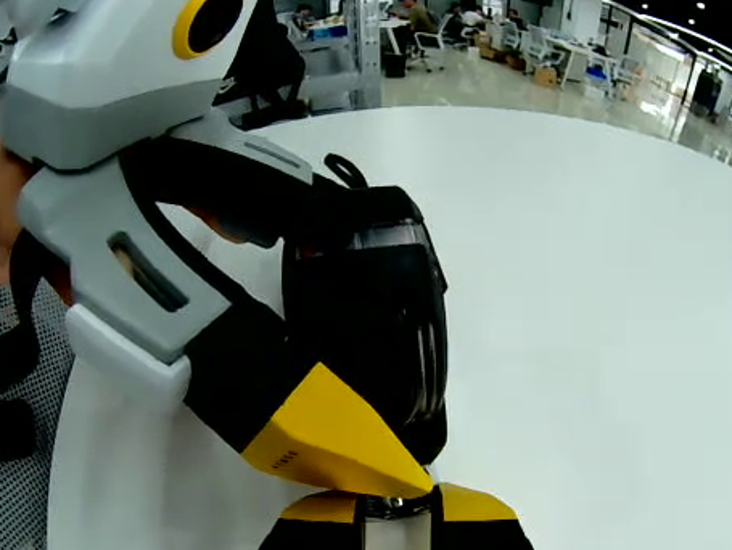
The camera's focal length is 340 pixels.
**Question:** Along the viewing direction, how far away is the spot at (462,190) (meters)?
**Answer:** That's 0.267 m.

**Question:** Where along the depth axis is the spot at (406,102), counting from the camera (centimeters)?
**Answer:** 250.2 cm.

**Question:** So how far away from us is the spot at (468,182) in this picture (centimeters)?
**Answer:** The spot at (468,182) sits about 27.6 cm away.

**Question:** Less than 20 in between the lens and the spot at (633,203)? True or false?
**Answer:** True

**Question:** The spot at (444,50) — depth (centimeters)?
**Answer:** Close to 388.0 cm.

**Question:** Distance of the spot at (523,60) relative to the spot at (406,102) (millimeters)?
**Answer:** Close to 2092 mm.

